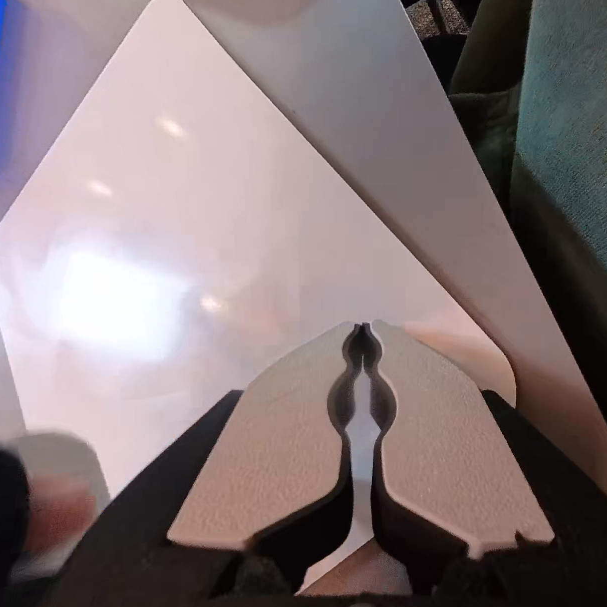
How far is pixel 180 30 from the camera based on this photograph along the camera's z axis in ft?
0.874

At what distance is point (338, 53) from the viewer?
0.192 meters

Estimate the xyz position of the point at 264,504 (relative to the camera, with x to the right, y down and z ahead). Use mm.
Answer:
(-6, 35, 67)

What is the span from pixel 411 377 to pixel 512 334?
1.83 inches

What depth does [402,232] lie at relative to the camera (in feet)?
0.496

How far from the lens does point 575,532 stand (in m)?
0.055

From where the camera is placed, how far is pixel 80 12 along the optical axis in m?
0.346

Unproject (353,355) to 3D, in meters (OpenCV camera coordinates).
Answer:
(0.015, 0.016, 0.117)

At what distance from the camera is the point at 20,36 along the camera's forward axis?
40.0 centimetres

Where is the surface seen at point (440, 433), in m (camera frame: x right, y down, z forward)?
(0.029, 0.028, 0.078)

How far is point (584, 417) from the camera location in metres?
0.101

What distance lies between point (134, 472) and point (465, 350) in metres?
0.167

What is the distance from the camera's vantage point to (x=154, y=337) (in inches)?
8.45

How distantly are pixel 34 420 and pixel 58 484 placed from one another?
172 millimetres

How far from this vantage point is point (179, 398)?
0.195 m

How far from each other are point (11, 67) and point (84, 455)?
39.0 centimetres

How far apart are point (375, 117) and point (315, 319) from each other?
0.280 ft
